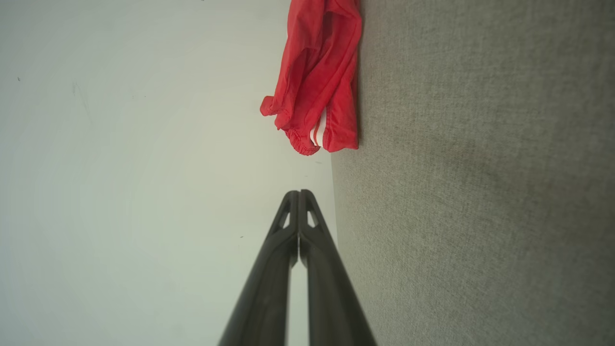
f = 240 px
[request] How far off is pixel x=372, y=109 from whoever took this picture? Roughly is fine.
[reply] 0.19 m
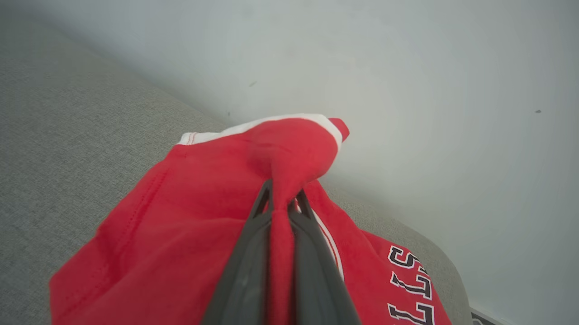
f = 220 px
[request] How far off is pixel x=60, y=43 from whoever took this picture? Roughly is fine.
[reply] 0.19 m
